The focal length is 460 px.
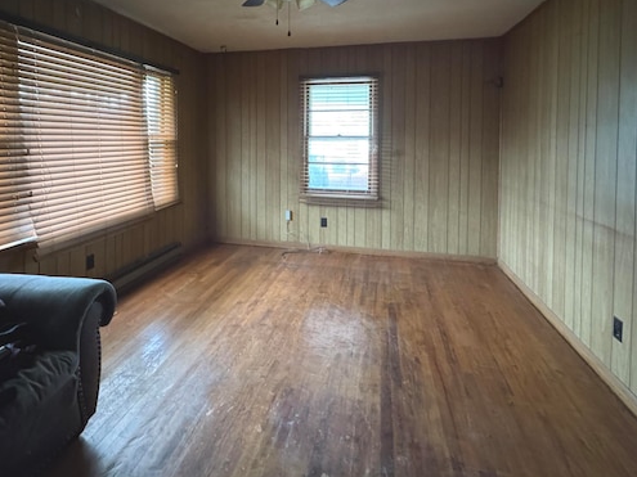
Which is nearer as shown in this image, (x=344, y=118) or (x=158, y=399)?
(x=158, y=399)

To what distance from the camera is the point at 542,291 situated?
3.71 metres

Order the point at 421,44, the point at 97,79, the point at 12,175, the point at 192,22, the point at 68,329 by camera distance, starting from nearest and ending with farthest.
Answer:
the point at 68,329
the point at 12,175
the point at 97,79
the point at 192,22
the point at 421,44

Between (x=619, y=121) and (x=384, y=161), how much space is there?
2930 mm

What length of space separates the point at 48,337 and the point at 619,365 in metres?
2.73

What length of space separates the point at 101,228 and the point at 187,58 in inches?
95.7

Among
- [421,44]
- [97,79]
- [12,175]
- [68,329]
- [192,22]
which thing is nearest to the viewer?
[68,329]

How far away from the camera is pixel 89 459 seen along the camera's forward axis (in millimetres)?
1797

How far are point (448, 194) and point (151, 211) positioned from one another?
3173 millimetres

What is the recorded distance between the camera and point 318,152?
541cm

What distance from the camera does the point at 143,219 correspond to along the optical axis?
425 centimetres

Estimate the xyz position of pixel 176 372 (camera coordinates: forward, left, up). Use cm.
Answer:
(253, 79, -74)

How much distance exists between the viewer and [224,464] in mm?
1817

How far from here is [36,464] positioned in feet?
5.41

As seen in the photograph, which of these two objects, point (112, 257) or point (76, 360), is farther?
point (112, 257)

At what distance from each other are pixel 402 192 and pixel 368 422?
3.47 m

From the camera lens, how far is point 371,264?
5.00 metres

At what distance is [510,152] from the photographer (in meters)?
4.58

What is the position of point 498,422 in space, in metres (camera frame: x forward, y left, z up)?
(2.18, -0.81, -0.84)

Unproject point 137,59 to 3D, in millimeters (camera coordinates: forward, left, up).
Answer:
(3990, 1646, 1622)

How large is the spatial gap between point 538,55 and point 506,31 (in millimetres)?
1034

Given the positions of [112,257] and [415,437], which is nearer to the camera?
[415,437]

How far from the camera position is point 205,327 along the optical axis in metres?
3.18
